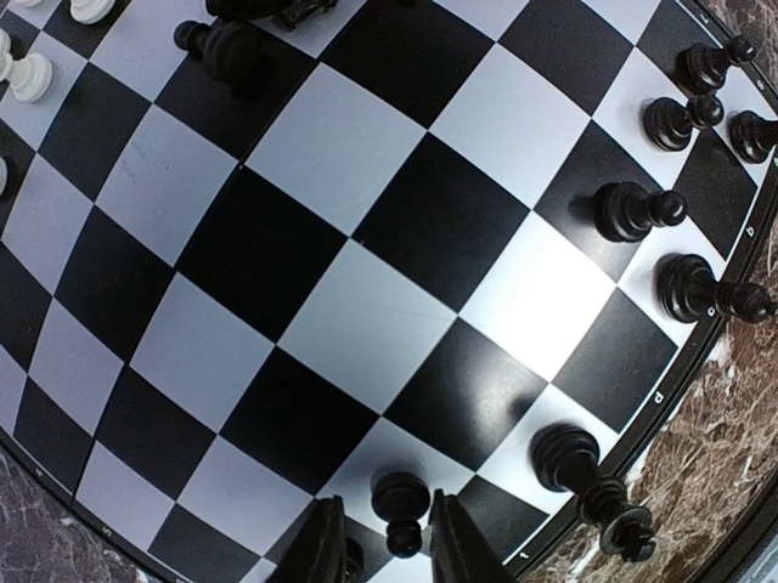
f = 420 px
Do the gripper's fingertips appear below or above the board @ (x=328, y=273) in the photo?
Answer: The gripper's fingertips appear below the board @ (x=328, y=273) in the photo.
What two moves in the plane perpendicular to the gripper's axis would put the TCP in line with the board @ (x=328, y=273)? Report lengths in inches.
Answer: It's 0.6 in to the left and 2.0 in up.
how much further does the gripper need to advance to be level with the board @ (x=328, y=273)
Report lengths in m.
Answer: 0.028 m or so.
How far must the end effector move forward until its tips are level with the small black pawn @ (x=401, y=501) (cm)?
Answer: 0.6 cm in the pointing direction.
